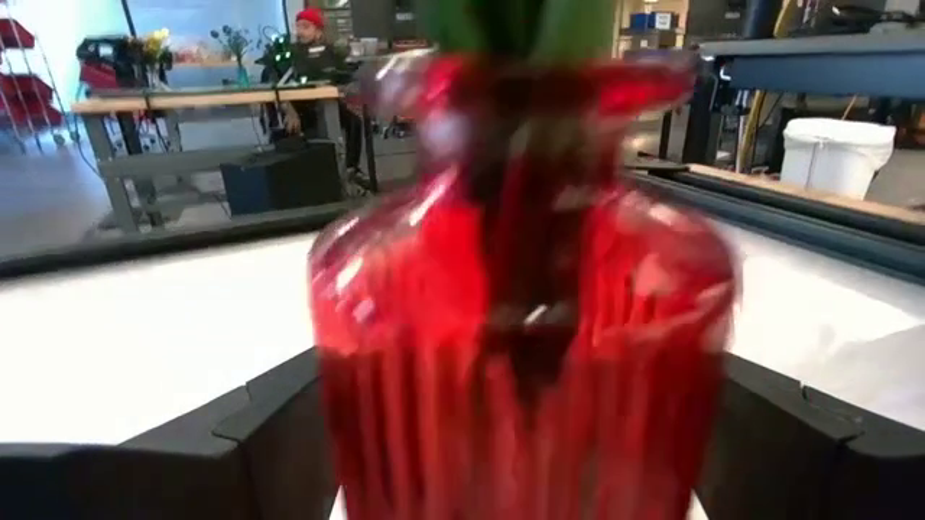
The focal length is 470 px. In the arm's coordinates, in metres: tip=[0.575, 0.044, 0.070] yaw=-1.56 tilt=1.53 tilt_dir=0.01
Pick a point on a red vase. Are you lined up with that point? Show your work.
Red vase: at (523, 304)
Where the gripper would land if lowered vertically: below the image
Gap right in the image ~ -0.003 m
Gap up in the image ~ -0.036 m, ignoring height (the point only appears above the landing spot because of the viewpoint)
Image right, in the arm's axes = (cos(yaw), sin(yaw)) = (cos(-1.56), sin(-1.56)) = (0.011, -1.000)
Image up, in the arm's axes = (-sin(yaw), cos(yaw)) = (1.000, 0.011)
Move = gap right * image right + gap up * image up = -0.003 * (0.011, -1.000) + (-0.036) * (1.000, 0.011) = (-0.036, 0.003) m
Goal = tip + move = (0.575, 0.044) + (-0.036, 0.003) = (0.539, 0.047) m
Length of the move = sqrt((-0.036)**2 + 0.003**2) = 0.036 m
Lined up (within 0.02 m)? 0.036 >= 0.02, so no
